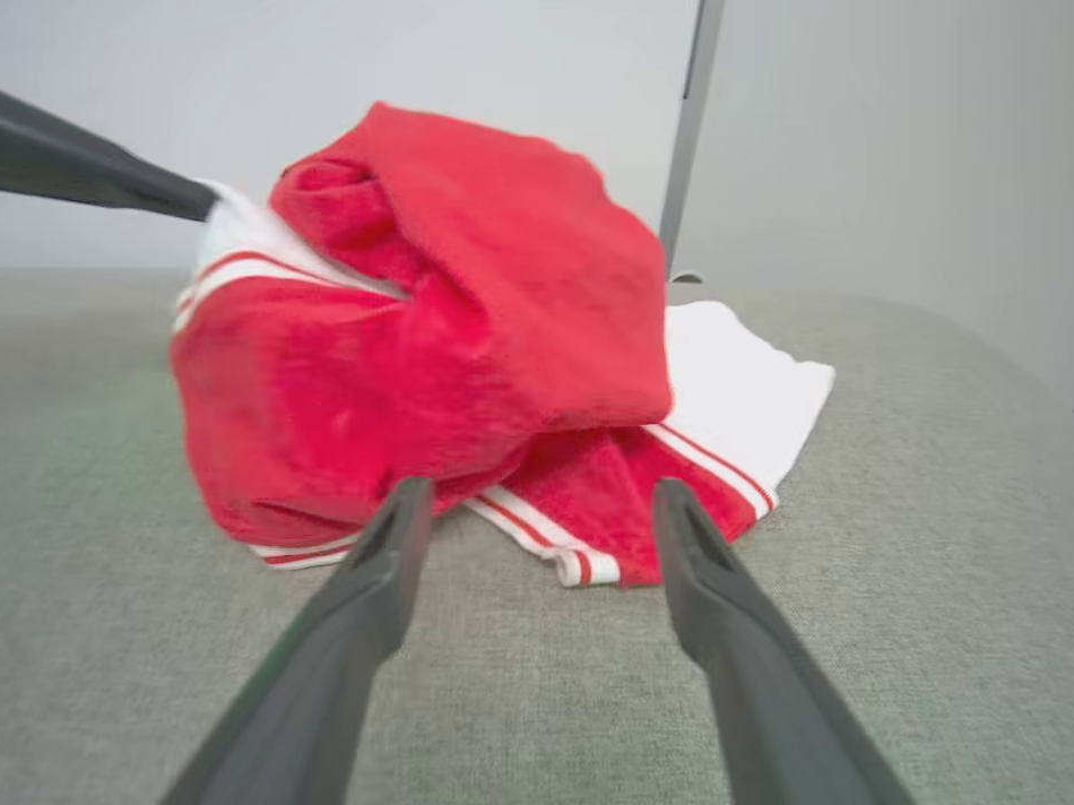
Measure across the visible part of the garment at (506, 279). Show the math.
Physical span ≈ 14.4 cm
Edges: (493, 523), (515, 135)
Span in pixels = √((515 - 493)² + (523 - 135)²) = 389 px
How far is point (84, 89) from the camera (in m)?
0.49
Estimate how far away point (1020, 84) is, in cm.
53.9
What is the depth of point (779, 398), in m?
0.29
